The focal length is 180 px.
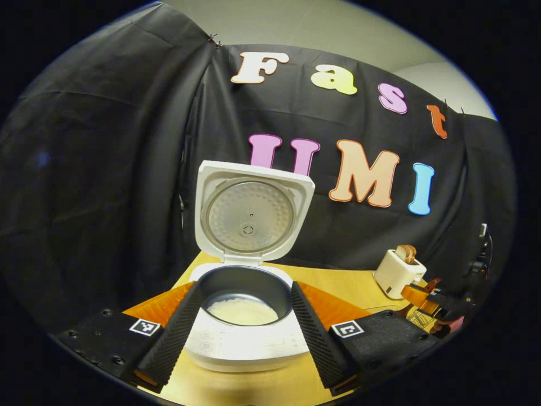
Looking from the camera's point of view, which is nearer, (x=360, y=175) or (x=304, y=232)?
(x=360, y=175)

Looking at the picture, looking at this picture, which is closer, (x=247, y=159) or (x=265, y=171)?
(x=265, y=171)

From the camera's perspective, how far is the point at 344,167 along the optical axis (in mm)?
692

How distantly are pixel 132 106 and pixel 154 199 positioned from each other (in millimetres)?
394

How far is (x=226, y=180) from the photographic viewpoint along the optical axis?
1.021 ft

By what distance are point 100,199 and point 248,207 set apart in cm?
43.4

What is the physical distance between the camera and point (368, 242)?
2.480 ft

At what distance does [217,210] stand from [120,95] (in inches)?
19.45

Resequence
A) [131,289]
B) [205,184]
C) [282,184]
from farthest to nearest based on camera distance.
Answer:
[131,289], [282,184], [205,184]

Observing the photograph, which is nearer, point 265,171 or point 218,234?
point 265,171

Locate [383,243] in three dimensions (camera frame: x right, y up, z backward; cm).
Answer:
(56.8, -21.9, -74.8)

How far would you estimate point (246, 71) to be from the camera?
2.188ft

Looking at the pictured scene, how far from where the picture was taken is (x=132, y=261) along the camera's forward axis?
49.5 centimetres

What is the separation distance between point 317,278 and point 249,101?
89.5 centimetres

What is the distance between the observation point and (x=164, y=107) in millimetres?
497

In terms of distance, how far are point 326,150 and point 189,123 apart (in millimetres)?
585

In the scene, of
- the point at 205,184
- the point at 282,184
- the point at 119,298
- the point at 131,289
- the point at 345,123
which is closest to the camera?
the point at 205,184

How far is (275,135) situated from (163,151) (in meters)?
0.458

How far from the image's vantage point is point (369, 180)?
0.692 meters

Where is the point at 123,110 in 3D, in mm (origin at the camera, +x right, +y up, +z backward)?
(-418, 320, -326)

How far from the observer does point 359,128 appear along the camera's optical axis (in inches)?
25.68

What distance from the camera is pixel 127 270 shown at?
0.467 m

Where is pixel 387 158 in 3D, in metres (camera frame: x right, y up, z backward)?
(0.524, 0.220, -0.655)
